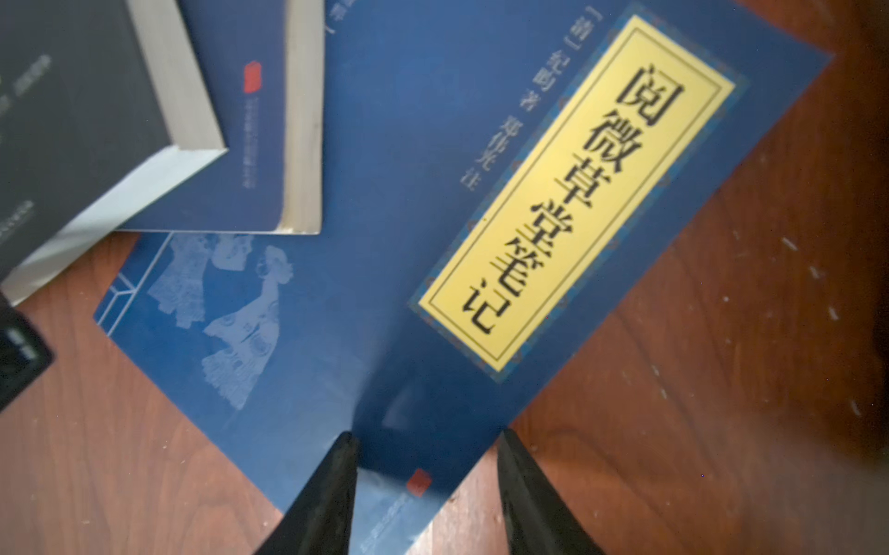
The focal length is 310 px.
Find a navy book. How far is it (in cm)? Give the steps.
Position in the image: (535, 133)
Edges: (325, 86), (599, 322)
Apparent size = √((599 − 325)² + (322 − 86)²) = 362 px
True size ≈ 10.5 cm
Distance = focal length × true size ÷ apparent size = 310 × 10.5 ÷ 362 = 9.0 cm
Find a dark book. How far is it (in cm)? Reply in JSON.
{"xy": [109, 128], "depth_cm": 7.9}
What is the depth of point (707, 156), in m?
0.084
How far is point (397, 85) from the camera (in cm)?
9.3
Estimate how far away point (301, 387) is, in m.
0.103
